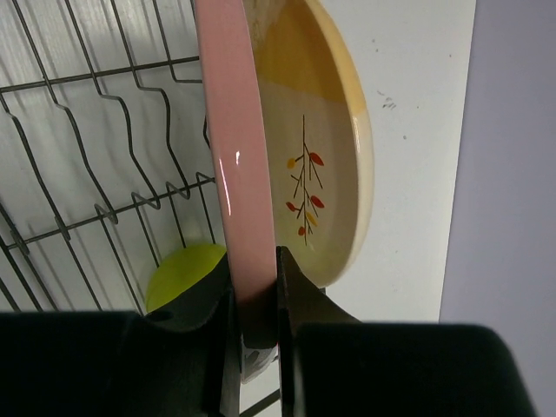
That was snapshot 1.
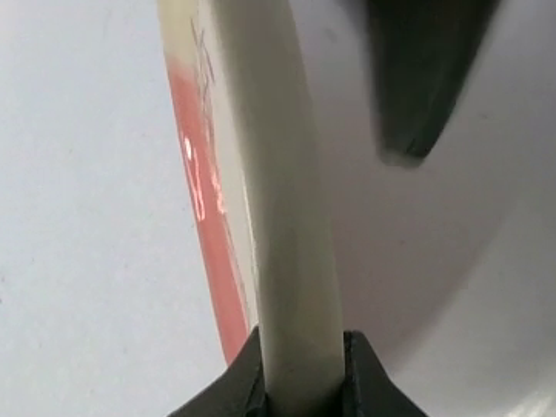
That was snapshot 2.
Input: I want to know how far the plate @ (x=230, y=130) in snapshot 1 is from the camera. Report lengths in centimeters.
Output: 9.1
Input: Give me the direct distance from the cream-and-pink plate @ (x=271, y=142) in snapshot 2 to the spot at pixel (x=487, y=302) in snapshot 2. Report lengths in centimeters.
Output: 13.9
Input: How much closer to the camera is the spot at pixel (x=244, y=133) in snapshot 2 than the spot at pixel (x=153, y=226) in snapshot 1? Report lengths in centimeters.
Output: 23.7
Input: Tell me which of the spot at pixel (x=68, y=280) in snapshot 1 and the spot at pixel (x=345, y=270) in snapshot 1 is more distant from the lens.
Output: spot at pixel (x=68, y=280) in snapshot 1
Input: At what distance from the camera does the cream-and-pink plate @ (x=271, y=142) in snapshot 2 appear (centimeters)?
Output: 10.0
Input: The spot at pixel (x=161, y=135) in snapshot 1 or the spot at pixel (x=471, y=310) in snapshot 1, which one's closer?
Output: spot at pixel (x=161, y=135) in snapshot 1
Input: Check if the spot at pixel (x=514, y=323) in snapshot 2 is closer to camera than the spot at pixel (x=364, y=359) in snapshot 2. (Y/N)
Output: N
